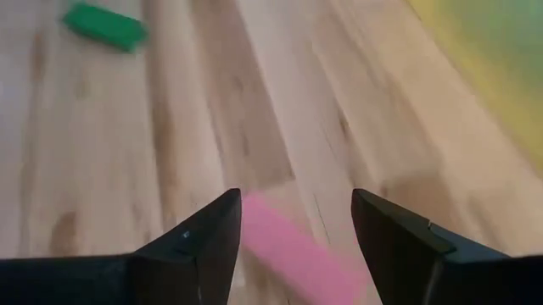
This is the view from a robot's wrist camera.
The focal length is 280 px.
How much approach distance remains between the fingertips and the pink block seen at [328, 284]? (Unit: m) Counting only the direction the gripper points, the pink block seen at [328, 284] is ahead of the jaw tips by 0.013 meters.
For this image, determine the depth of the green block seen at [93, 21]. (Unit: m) The green block seen at [93, 21] lies at roughly 0.217 meters from the camera.
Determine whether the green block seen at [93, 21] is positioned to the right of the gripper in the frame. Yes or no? No
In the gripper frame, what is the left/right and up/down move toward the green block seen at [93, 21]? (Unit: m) The in-plane displacement from the gripper axis to the green block seen at [93, 21] amounts to 0.156 meters to the left and 0.077 meters up.
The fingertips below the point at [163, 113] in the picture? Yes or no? Yes.
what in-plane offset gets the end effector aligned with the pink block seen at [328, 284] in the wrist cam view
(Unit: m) For a straight-on approach to the pink block seen at [328, 284], shift the end effector 0.016 meters to the right and 0.058 meters down.
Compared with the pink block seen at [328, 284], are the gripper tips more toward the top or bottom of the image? The gripper tips are closer to the top edge than the pink block seen at [328, 284].
